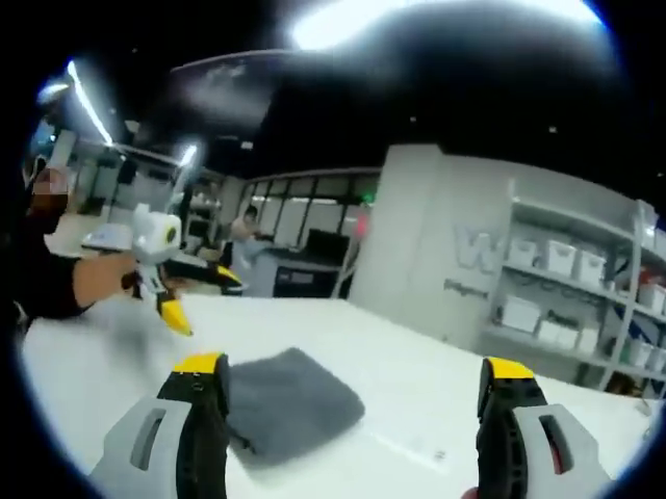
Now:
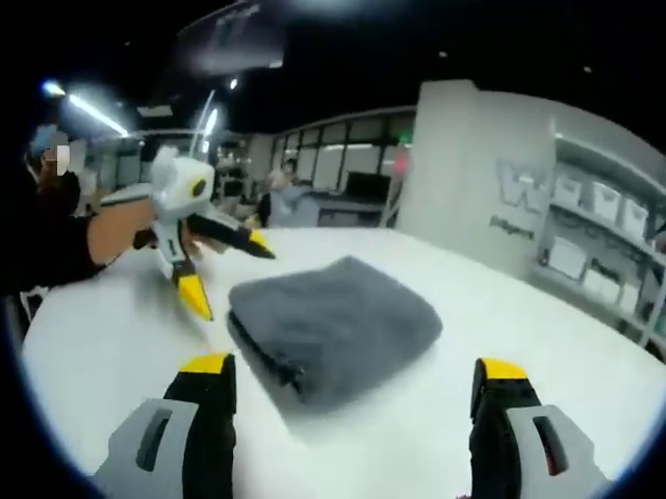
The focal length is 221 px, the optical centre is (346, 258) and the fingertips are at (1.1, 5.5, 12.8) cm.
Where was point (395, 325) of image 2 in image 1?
[324, 410]
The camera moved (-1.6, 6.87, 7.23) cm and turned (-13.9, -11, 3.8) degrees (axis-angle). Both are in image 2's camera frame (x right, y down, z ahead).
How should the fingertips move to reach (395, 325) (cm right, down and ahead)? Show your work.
Match in image 1: (324, 410)
Lens distortion: too large to triangulate
Depth by eye: about 21.1 cm
Right of the camera: about 5.0 cm
Down from the camera: about 6.8 cm
From the fingertips = (right, down, depth) - fingertips = (5.0, 6.8, 21.1) - (1.1, 5.5, 12.8) = (3.9, 1.3, 8.3) cm
Is that point where the fingertips would close? no
